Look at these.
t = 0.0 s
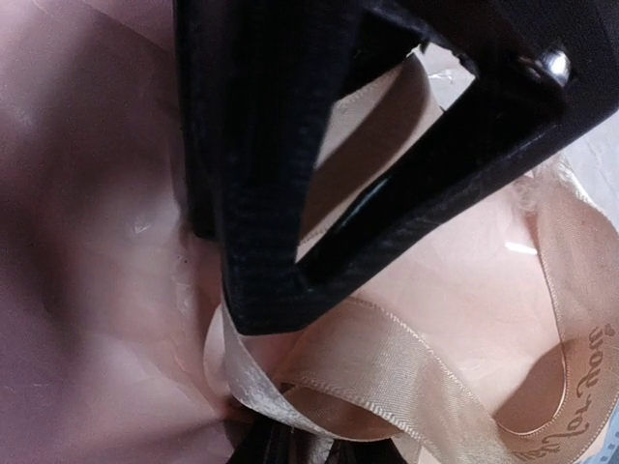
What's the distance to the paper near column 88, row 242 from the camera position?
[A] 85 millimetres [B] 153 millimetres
A
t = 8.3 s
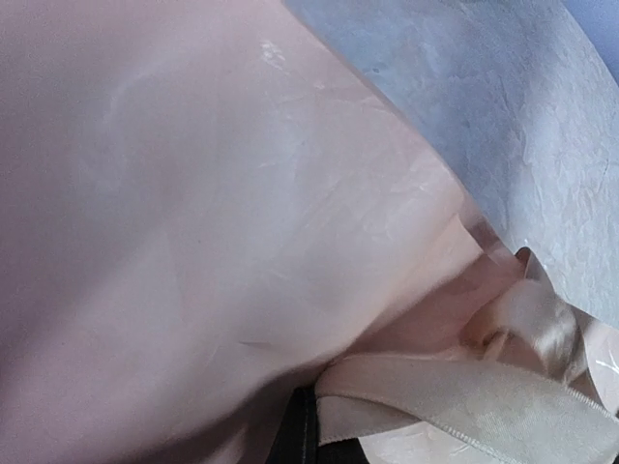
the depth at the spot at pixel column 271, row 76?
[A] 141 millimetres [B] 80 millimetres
A
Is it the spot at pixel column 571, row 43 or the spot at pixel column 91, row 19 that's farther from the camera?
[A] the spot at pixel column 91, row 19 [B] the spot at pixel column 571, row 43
B
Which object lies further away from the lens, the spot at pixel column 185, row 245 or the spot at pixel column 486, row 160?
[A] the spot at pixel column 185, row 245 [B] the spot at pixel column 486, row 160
B
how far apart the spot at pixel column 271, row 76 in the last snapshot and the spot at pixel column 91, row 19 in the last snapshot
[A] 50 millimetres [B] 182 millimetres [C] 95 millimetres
C
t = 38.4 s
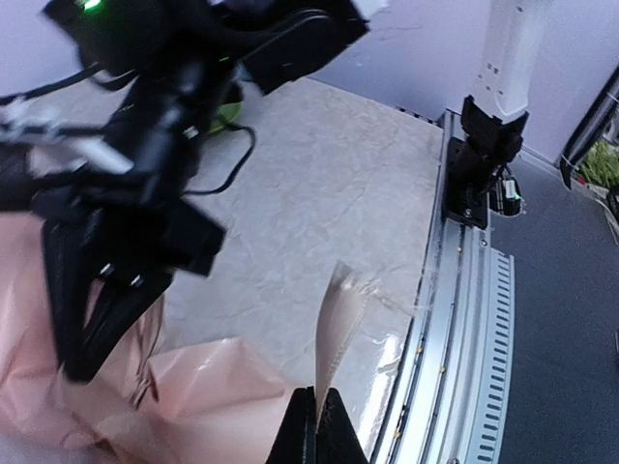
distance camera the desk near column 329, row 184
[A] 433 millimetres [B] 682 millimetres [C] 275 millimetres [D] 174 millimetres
A
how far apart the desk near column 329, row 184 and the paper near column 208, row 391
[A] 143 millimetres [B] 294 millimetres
B
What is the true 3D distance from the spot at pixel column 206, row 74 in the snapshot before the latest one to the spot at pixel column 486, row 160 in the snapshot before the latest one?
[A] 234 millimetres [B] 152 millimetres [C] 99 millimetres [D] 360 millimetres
B
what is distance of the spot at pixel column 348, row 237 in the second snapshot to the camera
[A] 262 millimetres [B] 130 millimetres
B
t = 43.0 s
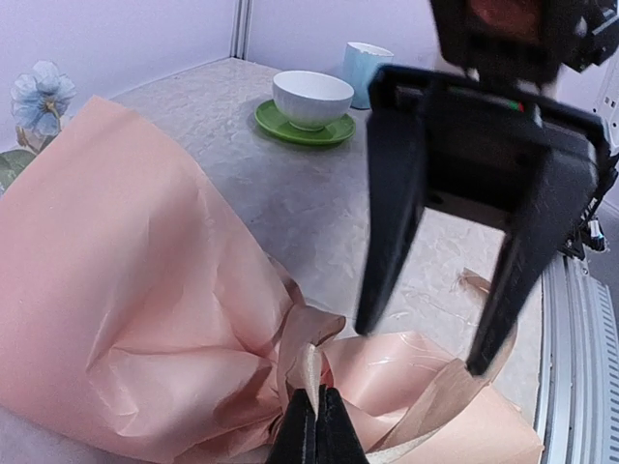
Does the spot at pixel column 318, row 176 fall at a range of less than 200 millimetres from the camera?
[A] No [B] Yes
A
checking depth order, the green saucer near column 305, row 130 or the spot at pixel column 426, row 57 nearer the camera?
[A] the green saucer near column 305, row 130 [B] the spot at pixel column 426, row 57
A
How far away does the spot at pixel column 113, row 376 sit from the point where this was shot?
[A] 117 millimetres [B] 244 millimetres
A
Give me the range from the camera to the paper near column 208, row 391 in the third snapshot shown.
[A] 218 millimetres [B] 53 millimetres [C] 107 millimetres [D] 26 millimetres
A
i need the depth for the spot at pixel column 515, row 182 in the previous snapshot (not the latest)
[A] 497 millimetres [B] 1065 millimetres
A
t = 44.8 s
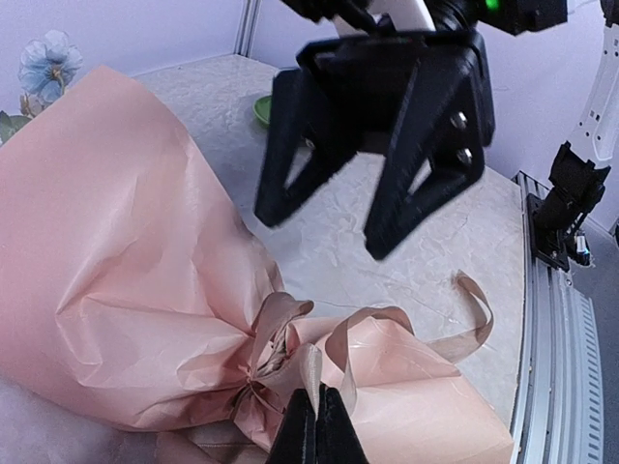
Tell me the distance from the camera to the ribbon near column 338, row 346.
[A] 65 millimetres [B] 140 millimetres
B
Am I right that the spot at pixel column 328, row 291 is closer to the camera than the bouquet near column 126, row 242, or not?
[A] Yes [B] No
B
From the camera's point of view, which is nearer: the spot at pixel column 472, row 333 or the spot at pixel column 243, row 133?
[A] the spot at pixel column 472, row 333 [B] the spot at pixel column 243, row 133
A
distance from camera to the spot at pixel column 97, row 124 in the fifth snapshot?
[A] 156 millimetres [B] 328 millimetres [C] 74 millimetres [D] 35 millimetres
A
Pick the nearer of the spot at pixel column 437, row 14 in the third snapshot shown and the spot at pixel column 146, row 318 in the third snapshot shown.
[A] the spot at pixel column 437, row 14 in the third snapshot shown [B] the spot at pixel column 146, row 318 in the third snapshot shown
B
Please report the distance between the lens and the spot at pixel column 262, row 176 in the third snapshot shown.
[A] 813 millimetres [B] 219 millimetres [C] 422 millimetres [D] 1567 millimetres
C
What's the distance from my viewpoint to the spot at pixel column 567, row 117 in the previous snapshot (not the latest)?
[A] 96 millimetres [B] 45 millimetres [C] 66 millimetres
A
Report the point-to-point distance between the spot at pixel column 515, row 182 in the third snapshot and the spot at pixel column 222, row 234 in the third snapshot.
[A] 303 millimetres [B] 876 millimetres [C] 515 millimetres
C
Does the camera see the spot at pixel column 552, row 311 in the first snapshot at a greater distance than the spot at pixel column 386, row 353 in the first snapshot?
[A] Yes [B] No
A
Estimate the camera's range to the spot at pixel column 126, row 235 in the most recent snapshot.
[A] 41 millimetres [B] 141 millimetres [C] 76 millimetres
B
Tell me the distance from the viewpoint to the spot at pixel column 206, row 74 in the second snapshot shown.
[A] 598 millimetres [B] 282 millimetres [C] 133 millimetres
C
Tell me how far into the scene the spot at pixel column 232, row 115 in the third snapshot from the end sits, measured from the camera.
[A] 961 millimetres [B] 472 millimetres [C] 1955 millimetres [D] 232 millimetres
B
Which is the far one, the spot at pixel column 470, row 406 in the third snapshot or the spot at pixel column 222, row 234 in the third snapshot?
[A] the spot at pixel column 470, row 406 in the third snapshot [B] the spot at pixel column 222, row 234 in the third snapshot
A
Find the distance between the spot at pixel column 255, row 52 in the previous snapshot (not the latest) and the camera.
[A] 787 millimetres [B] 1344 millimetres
A
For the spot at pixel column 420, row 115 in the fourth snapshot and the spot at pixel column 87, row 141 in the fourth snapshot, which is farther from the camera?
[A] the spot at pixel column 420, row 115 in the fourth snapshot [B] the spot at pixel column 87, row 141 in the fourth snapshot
B
